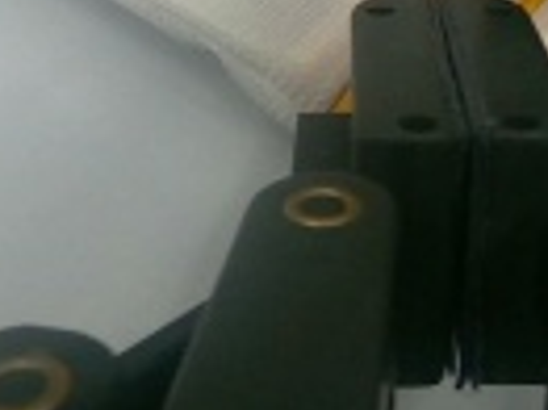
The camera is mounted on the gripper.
Where along the depth axis is the point at (102, 228), counting from the camera (centimetres)? Format: JSON -> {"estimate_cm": 11.2}
What distance separates the point at (156, 278) from the camera (centimetres)? Format: JSON -> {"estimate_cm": 10.9}
At what distance from the camera does the point at (173, 190) appear (centimetres)? Format: JSON -> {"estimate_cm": 11.4}
Compared to the point at (537, 98), how much farther from the lens is the point at (77, 131) (centimetres)? Format: JSON -> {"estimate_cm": 4.5}
How far is the point at (156, 253) located from the point at (537, 98) (centimetres)? Format: JSON -> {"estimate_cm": 5.3}
